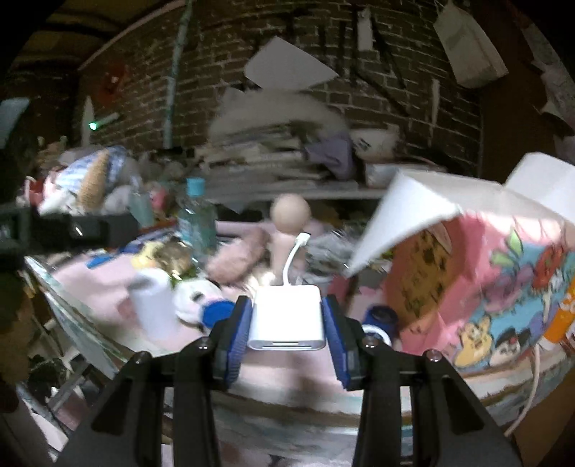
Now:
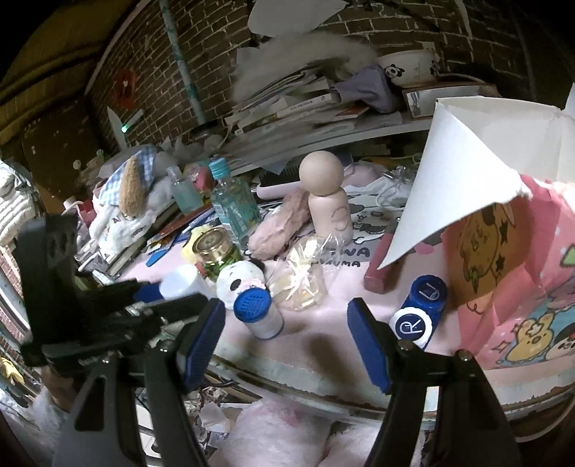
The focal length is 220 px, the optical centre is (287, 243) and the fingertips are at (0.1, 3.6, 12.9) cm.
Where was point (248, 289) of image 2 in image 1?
[214, 302]
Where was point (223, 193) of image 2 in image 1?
[192, 212]
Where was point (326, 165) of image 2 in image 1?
[299, 204]
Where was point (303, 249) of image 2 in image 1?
[261, 277]
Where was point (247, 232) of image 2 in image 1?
[202, 258]
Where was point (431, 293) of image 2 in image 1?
[383, 316]
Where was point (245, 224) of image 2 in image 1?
[202, 250]
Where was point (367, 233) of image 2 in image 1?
[316, 276]
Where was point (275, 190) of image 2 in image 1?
[231, 227]
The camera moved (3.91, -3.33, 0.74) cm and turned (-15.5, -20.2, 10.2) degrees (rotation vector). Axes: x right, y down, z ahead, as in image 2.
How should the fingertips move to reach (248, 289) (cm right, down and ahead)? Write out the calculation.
Match in image 1: (214, 302)
Lens distortion: small
With the camera's turn undone = (214, 302) rotated by (15.5, 20.2, -10.2) degrees = (301, 244)
Shift in x = 301 - 248 = 53 px
Pixels from centre = 301 - 287 = 14 px
Depth = (focal length * move right - pixels from centre * move ahead) / shift = (220 * 3.91 - 14 * 0.74) / 53 = (860.2 - 10.36) / 53 = 849.84 / 53 = 16.0 cm
Right of the camera = (x - centre x) * depth / focal length = (248 - 287) * 16.0 / 220 = -2.8 cm
Down from the camera = (y - centre y) * depth / focal length = (289 - 243) * 16.0 / 220 = 3.3 cm
Offset = (right, down, depth) - fingertips = (-2.8, 3.3, 16.0) - (0.1, 3.6, 12.9) = (-2.9, -0.3, 3.1) cm
Between the fingers? no
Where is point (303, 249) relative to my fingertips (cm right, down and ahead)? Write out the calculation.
Match in image 1: (261, 277)
Lens distortion: small
With the camera's turn undone = (261, 277) rotated by (15.5, 20.2, -10.2) degrees = (341, 214)
Shift in x = 341 - 303 = 38 px
Pixels from centre = 341 - 287 = 54 px
Depth = (focal length * move right - pixels from centre * move ahead) / shift = (220 * 3.91 - 54 * 0.74) / 38 = (860.2 - 39.96) / 38 = 820.24 / 38 = 21.6 cm
Right of the camera = (x - centre x) * depth / focal length = (303 - 287) * 21.6 / 220 = 1.6 cm
Down from the camera = (y - centre y) * depth / focal length = (249 - 243) * 21.6 / 220 = 0.6 cm
Offset = (right, down, depth) - fingertips = (1.6, 0.6, 21.6) - (0.1, 3.6, 12.9) = (1.5, -3.0, 8.7) cm
Between the fingers? no
